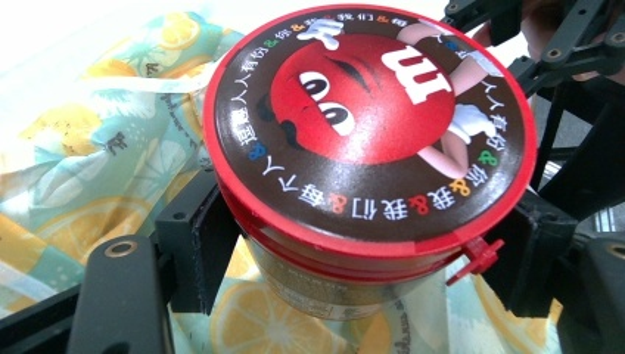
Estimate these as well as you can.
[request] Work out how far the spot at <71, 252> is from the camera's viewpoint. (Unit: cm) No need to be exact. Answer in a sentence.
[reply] From the lens, the spot at <71, 252> is about 11 cm away.
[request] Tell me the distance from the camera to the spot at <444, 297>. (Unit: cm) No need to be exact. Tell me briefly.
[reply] The camera depth at the spot at <444, 297> is 12 cm.
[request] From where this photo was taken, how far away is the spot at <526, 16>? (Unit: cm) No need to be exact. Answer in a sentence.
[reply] The z-distance from the camera to the spot at <526, 16> is 20 cm.
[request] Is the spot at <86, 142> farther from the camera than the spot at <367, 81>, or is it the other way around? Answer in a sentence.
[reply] Depth comparison of the spot at <86, 142> and the spot at <367, 81>: the farther is the spot at <86, 142>.
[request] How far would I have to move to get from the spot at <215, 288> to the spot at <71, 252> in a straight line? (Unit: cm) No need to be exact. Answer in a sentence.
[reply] The segment joining the spot at <215, 288> and the spot at <71, 252> has a length of 6 cm.
